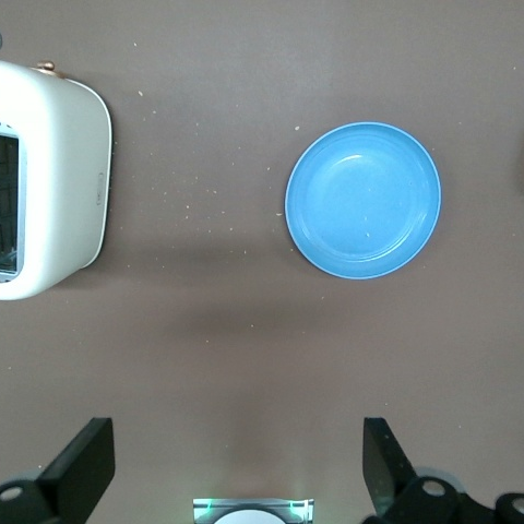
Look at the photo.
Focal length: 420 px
**In a straight line, how far is the white toaster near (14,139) from the fingertips? (in mm) Leave out the unit.**
386

**left or right to line up w/ the blue plate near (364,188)?**
right

**Tell me how much farther the gripper must advance to line up with the blue plate. (in mm) Leave out the unit.**
396

